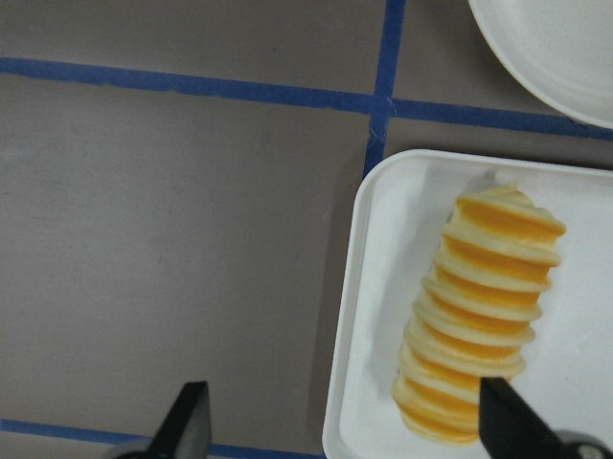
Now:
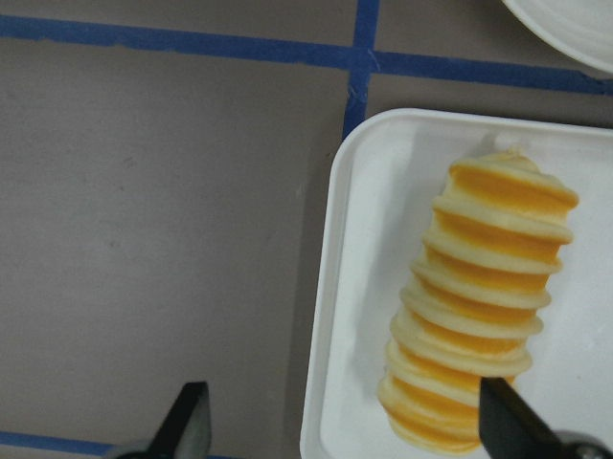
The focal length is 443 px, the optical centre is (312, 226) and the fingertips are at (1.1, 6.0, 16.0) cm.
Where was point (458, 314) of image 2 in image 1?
[463, 325]
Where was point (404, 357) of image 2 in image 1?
[416, 361]
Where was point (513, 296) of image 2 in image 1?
[510, 311]
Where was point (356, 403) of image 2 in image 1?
[372, 400]
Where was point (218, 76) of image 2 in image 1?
[257, 118]
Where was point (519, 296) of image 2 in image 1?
[515, 311]
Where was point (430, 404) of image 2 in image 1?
[438, 401]
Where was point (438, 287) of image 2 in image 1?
[446, 301]
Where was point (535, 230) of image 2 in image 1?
[529, 256]
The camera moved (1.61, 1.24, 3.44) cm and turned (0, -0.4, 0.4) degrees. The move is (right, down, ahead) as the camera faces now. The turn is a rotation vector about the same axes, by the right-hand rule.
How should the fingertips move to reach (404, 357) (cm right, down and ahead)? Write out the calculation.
Match in image 1: (416, 361)
Lens distortion: small
Without the rotation = (416, 361) rotated by (0, 0.4, -0.4) degrees = (420, 360)
Disparity in x = 420 - 404 = 16 px
Pixels from centre = 420 - 312 = 108 px
Depth = (focal length * move right - pixels from centre * move ahead) / disparity = (443 * 1.61 - 108 * 3.44) / 16 = (713.23 - 371.52) / 16 = 341.71 / 16 = 21.4 cm
Right of the camera = (x - centre x) * depth / focal length = (404 - 312) * 21.4 / 443 = 4.4 cm
Down from the camera = (y - centre y) * depth / focal length = (357 - 226) * 21.4 / 443 = 6.3 cm
From the fingertips = (right, down, depth) - fingertips = (4.4, 6.3, 21.4) - (1.1, 6.0, 16.0) = (3.3, 0.3, 5.4) cm
Between the fingers? no
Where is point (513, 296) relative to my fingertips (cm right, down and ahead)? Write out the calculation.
Match in image 1: (510, 311)
Lens distortion: small
Without the rotation = (510, 311) rotated by (0, 0.4, -0.4) degrees = (514, 310)
Disparity in y = 310 - 296 = 14 px
Pixels from centre = 310 - 226 = 84 px
Depth = (focal length * move down - pixels from centre * move ahead) / disparity = (443 * 1.24 - 84 * 3.44) / 14 = (549.32 - 288.96) / 14 = 260.36 / 14 = 18.6 cm
Right of the camera = (x - centre x) * depth / focal length = (513 - 312) * 18.6 / 443 = 8.4 cm
Down from the camera = (y - centre y) * depth / focal length = (296 - 226) * 18.6 / 443 = 2.9 cm
From the fingertips = (right, down, depth) - fingertips = (8.4, 2.9, 18.6) - (1.1, 6.0, 16.0) = (7.3, -3.1, 2.6) cm
Between the fingers? no
